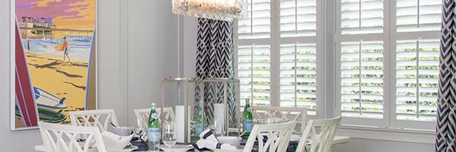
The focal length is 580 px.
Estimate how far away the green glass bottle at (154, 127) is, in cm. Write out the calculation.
Endpoints: (154, 102), (153, 151)
Actual size ≈ 29.4 cm
Size in the image = √((154 − 153)² + (151 − 102)²) = 49 px
Distance from the camera = focal length × actual size / size in the image = 580 × 29.4 / 49 = 348.0 cm
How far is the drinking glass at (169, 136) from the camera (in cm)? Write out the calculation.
Endpoints: (169, 121), (169, 148)
Actual size ≈ 16.6 cm
Size in the image = 148 − 121 = 27 px
Distance from the camera = focal length × actual size / size in the image = 580 × 16.6 / 27 = 356.6 cm
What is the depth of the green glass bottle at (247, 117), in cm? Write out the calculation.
Endpoints: (246, 98), (248, 135)
Actual size ≈ 26.5 cm
Size in the image = √((248 − 246)² + (135 − 98)²) = 37 px
Distance from the camera = focal length × actual size / size in the image = 580 × 26.5 / 37 = 415.4 cm
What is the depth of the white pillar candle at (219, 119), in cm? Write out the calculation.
Endpoints: (219, 103), (219, 134)
Actual size ≈ 20.8 cm
Size in the image = 134 − 103 = 31 px
Distance from the camera = focal length × actual size / size in the image = 580 × 20.8 / 31 = 389.2 cm
